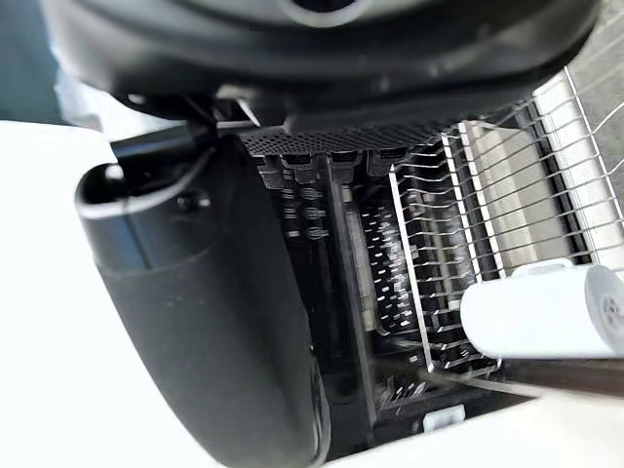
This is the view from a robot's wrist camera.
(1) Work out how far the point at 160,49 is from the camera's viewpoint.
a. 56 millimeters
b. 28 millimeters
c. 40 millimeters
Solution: c.
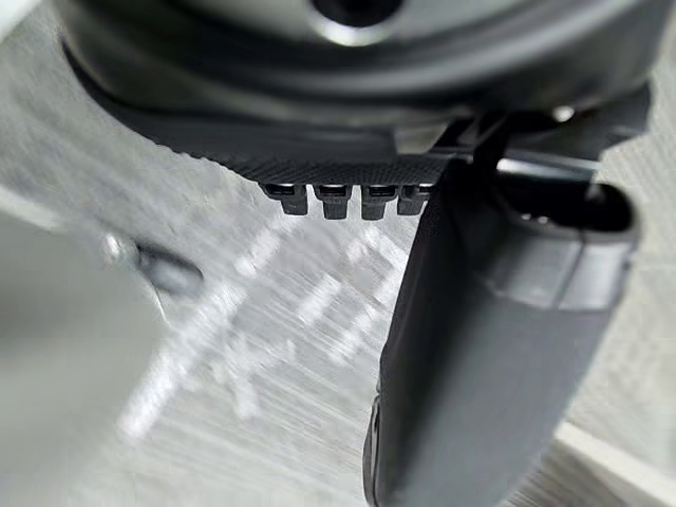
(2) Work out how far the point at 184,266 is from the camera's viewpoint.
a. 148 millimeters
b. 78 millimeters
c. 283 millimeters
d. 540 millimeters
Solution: d.
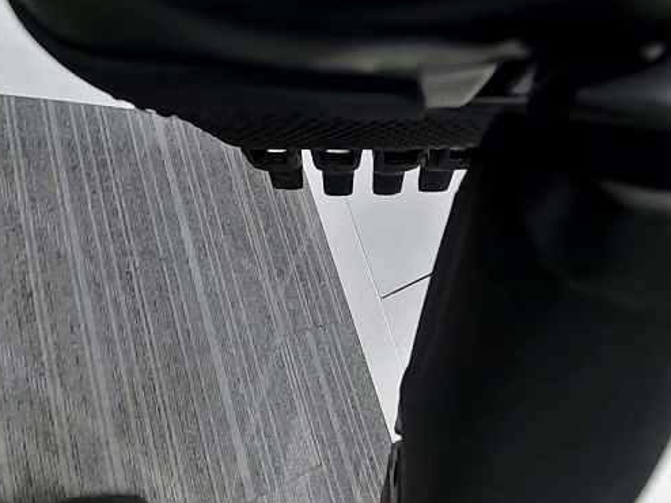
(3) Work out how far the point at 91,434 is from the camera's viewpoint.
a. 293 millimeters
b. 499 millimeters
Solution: b.
